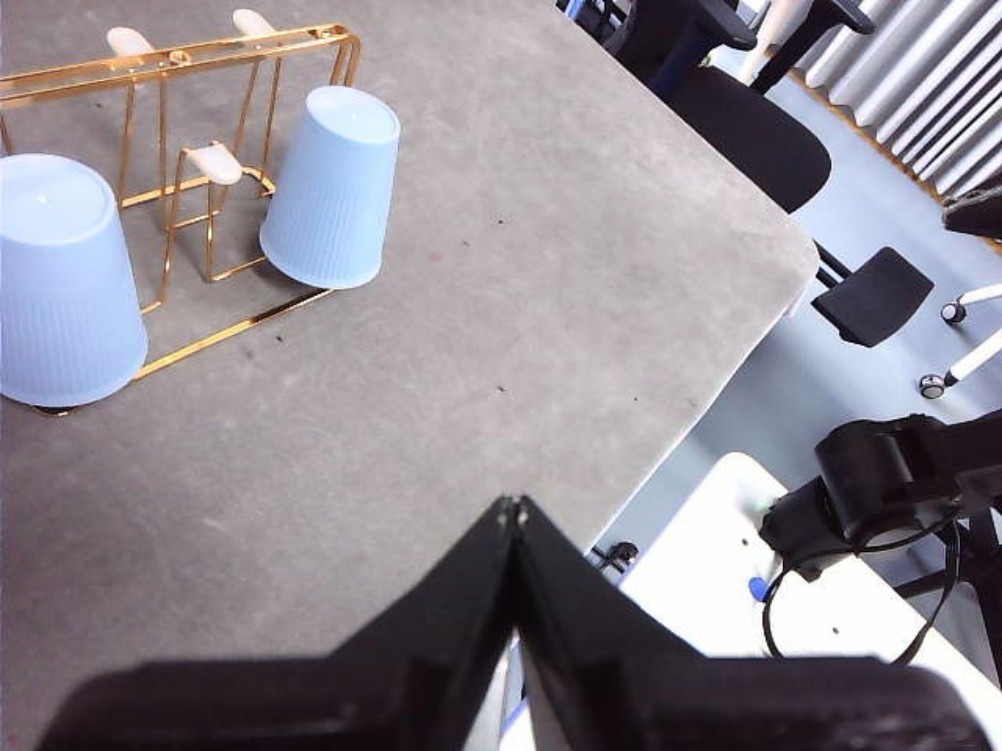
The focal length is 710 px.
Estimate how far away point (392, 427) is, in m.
0.49
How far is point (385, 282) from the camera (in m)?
0.56
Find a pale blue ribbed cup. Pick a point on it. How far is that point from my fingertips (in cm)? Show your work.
Where the fingertips would meet: pixel (511, 520), depth ~ 13.3 cm
Pale blue ribbed cup: pixel (324, 222), depth ~ 44.5 cm
Ahead = object depth - fingertip depth = 44.5 - 13.3 = 31.2 cm
Right of the fingertips ~ -11.7 cm
Down from the fingertips ~ -12.3 cm
Straight-line distance = sqrt(ahead**2 + right**2 + down**2) = sqrt(31.2**2 + (-11.7)**2 + (-12.3)**2) = 35.5 cm
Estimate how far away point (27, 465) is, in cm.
38.8
